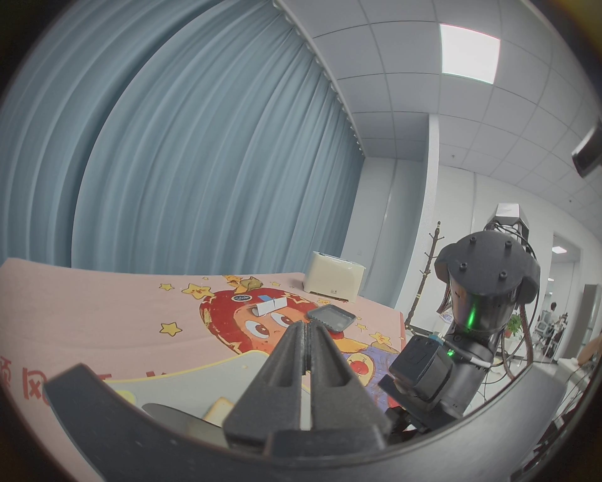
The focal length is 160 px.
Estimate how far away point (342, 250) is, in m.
3.08
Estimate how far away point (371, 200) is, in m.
2.92
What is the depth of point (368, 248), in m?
2.86
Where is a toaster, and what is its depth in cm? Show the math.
Pixel: (334, 284)
Opposite edges: (307, 270), (360, 286)
Apparent size = √((360 − 307)² + (286 − 270)²) = 55 px
Actual size ≈ 23.1 cm
Depth = focal length × actual size / apparent size = 160 × 23.1 / 55 = 67.2 cm
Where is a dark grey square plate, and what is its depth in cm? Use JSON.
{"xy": [330, 316], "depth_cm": 45.4}
